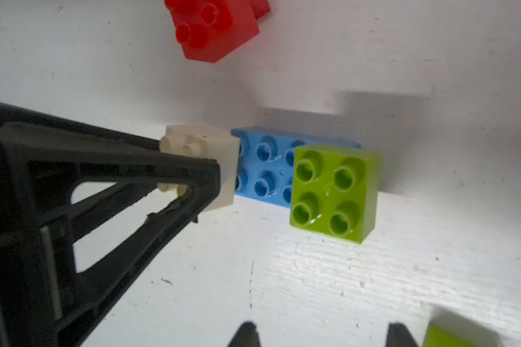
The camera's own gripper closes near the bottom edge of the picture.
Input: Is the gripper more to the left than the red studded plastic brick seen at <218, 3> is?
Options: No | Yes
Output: No
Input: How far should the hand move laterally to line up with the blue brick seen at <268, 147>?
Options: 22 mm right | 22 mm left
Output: 22 mm left
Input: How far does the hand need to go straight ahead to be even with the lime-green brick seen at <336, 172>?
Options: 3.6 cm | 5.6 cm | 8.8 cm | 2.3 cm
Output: 5.6 cm
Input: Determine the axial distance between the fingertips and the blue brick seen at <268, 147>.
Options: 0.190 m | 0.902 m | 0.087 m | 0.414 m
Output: 0.087 m
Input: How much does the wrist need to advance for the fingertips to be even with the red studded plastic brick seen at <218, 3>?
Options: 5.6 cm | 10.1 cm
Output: 10.1 cm
